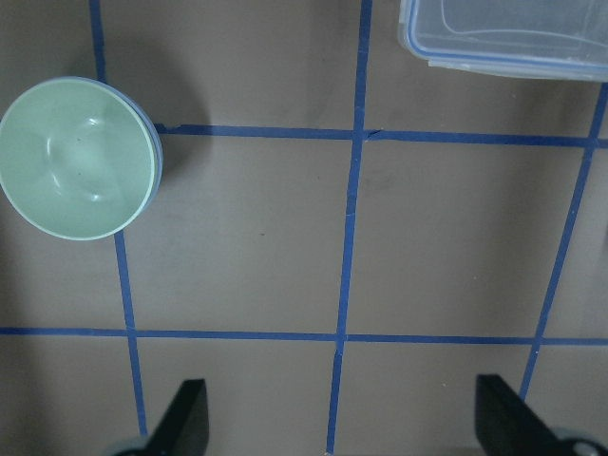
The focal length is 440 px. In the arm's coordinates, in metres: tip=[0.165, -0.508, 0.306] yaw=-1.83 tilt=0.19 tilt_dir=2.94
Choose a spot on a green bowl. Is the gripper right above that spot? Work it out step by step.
Green bowl: at (81, 152)
Spot straight below the gripper: (313, 193)
Gap right in the image: about -0.223 m
Gap up in the image: about 0.050 m
Image right, in the arm's axes = (cos(yaw), sin(yaw)) = (cos(-1.83), sin(-1.83)) = (-0.256, -0.967)
Image up, in the arm's axes = (-sin(yaw), cos(yaw)) = (0.967, -0.256)
Move = gap right * image right + gap up * image up = -0.223 * (-0.256, -0.967) + 0.050 * (0.967, -0.256) = (0.105, 0.203) m
New position = tip + move = (0.165, -0.508) + (0.105, 0.203) = (0.270, -0.305) m
Distance to move = sqrt(0.105^2 + 0.203^2) = 0.229 m
Lined up (within 0.02 m)? 0.229 >= 0.02, so no
